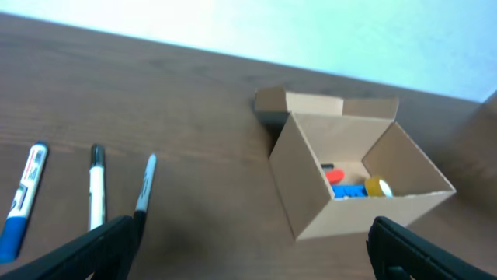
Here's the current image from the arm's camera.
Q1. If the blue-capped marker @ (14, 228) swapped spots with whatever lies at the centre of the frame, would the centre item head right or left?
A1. left

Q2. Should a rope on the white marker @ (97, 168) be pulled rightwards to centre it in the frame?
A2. yes

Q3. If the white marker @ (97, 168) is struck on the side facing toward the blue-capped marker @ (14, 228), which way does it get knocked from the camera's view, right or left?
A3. right

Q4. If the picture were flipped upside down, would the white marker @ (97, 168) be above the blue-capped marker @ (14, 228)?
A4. no

